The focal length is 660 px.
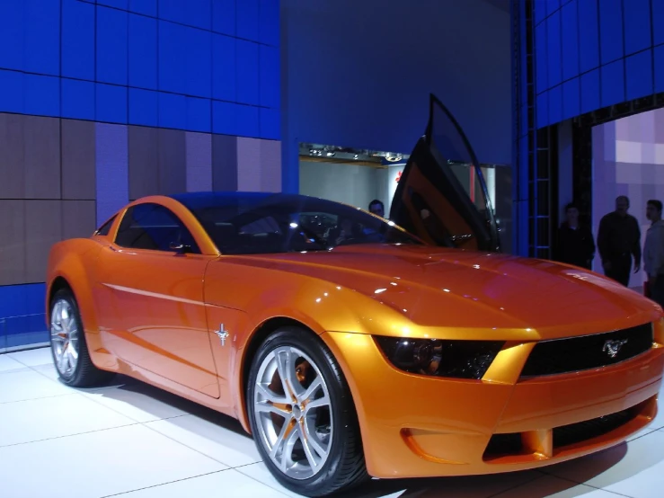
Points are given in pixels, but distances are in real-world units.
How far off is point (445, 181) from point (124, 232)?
9.56 feet

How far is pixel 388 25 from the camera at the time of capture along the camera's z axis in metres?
12.2

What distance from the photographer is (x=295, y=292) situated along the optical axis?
8.70 feet

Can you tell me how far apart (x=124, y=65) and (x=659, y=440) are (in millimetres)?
6710

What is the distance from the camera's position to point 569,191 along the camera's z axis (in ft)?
32.8

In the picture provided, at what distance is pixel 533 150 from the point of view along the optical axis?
9969mm

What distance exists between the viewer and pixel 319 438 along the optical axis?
2572 millimetres

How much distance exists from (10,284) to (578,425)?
5.99m

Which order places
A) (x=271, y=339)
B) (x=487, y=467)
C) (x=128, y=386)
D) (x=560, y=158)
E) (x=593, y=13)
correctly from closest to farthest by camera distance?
(x=487, y=467) < (x=271, y=339) < (x=128, y=386) < (x=593, y=13) < (x=560, y=158)

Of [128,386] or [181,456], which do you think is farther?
[128,386]

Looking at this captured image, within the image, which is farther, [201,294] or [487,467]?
[201,294]

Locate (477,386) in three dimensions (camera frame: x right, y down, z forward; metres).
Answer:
(0.48, 0.46, 2.21)

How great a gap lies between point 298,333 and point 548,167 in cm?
821

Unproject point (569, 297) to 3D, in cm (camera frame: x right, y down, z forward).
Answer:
(93, 19, 261)

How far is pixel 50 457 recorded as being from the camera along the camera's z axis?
3215 millimetres

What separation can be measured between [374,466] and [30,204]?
576 centimetres

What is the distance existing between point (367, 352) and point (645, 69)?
20.7 feet

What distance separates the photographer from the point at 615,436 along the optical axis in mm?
2568

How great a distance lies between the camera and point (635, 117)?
8898 millimetres

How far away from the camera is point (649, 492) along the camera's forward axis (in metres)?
2.64

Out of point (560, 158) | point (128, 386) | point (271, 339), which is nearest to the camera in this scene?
point (271, 339)

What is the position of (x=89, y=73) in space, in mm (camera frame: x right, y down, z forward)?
(-2691, -1948, 7375)

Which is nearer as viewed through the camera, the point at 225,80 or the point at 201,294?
the point at 201,294
